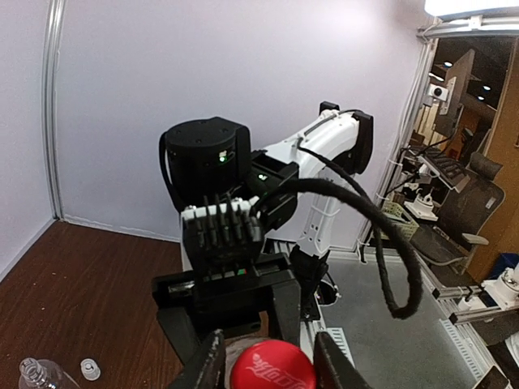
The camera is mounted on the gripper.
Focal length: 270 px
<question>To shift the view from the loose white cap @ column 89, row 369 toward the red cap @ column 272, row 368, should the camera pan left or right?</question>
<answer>Right</answer>
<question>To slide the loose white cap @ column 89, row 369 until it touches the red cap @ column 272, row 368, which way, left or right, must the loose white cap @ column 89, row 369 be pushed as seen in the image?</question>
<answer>Right</answer>
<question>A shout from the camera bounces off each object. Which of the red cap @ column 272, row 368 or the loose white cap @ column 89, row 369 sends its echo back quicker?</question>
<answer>The red cap</answer>
